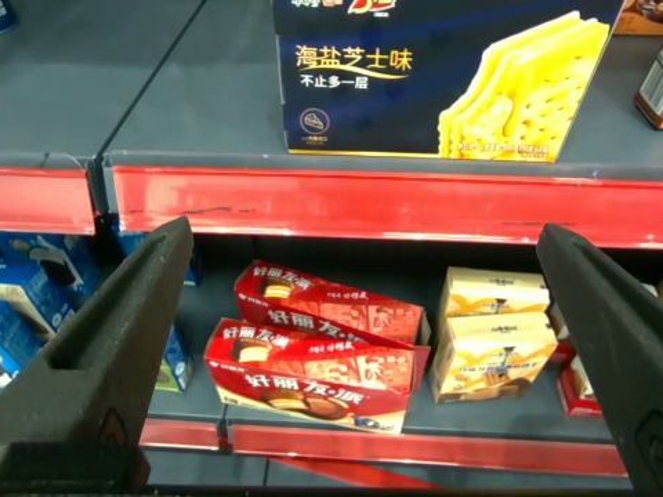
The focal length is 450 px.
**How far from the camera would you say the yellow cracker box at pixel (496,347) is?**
19.8 inches.

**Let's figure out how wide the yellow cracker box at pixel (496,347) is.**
5.3 inches.

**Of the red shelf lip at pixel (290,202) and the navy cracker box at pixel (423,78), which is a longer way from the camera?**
The red shelf lip.

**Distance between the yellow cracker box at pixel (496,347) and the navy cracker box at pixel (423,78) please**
14.3 inches.

